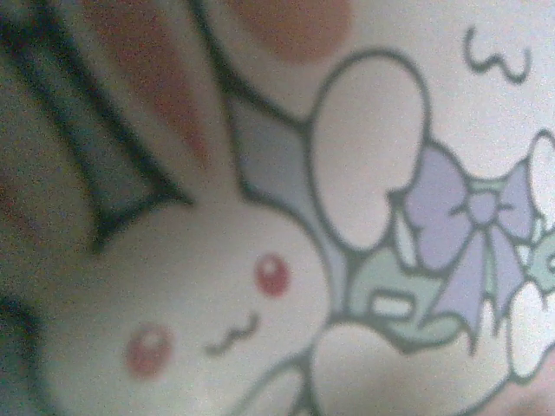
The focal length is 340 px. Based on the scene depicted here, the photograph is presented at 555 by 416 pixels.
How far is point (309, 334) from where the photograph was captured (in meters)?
0.028

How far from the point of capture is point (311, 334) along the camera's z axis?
0.028 metres

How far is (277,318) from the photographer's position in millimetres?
27

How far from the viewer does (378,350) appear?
0.030m
